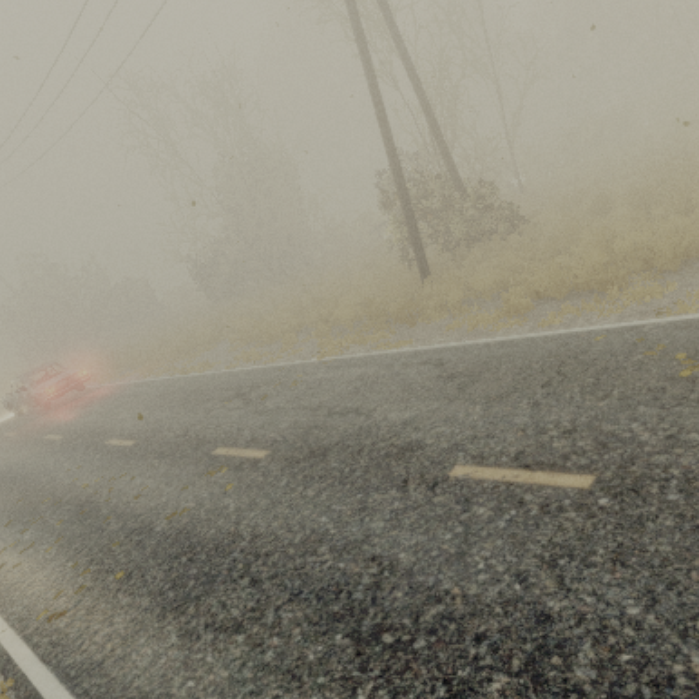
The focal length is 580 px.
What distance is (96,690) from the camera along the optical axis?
497 centimetres

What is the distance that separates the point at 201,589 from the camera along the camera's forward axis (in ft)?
18.7

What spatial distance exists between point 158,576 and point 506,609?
4226 millimetres

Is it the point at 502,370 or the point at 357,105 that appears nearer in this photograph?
the point at 502,370

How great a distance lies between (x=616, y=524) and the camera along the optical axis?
156 inches

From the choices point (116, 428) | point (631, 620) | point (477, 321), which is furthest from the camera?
point (116, 428)

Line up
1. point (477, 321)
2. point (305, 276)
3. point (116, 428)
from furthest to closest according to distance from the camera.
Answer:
1. point (305, 276)
2. point (116, 428)
3. point (477, 321)

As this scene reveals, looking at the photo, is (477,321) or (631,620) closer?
(631,620)

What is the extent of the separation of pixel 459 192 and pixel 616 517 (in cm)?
1432

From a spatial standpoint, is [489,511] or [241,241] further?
[241,241]

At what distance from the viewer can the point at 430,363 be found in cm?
931

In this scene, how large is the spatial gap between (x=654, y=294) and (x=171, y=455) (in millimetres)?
8307

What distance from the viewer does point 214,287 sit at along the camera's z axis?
3306 centimetres

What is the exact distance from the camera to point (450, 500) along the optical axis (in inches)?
204

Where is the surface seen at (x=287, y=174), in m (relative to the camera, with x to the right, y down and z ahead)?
(-2.99, -8.57, 31.14)

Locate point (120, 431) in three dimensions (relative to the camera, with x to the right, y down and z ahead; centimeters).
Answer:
(-520, 197, 1368)

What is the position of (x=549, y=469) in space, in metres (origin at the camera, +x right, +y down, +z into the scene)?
(1.80, 1.09, 4.96)

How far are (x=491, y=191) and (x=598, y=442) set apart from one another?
12897 mm

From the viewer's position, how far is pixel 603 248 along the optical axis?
425 inches

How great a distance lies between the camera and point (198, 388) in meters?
14.9

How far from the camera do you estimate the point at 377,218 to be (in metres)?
32.9

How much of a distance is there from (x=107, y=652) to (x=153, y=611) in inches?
20.7
